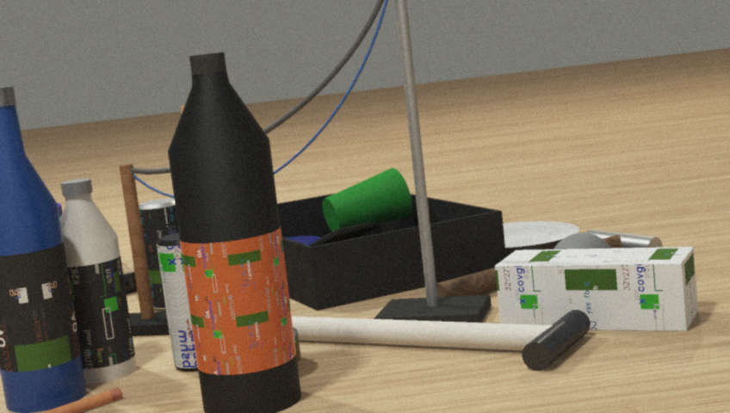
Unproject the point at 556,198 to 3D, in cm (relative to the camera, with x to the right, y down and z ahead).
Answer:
(32.1, -1.4, 193.6)

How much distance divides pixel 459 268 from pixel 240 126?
520 mm

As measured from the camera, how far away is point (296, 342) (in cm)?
112.5

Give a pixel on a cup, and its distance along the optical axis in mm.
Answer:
[369,201], 1573 mm

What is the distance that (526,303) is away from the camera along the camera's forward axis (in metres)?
1.16

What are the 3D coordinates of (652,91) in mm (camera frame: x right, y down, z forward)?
(956, -381, 3828)

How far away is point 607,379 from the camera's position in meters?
0.99

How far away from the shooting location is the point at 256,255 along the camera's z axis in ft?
3.20

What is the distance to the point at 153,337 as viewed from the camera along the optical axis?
4.278 feet

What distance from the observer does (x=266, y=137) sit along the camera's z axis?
991mm

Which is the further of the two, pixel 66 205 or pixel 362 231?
pixel 362 231

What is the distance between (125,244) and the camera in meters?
1.96

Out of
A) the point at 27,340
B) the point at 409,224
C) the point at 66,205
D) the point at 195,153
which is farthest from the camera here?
the point at 409,224

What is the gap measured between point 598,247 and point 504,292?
5.24 inches

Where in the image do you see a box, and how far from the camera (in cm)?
(600, 287), 112.5 cm

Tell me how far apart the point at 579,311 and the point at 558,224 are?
52.3 cm

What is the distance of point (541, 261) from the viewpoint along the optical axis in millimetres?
1158

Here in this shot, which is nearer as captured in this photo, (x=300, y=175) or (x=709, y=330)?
(x=709, y=330)

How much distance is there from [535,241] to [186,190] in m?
0.72
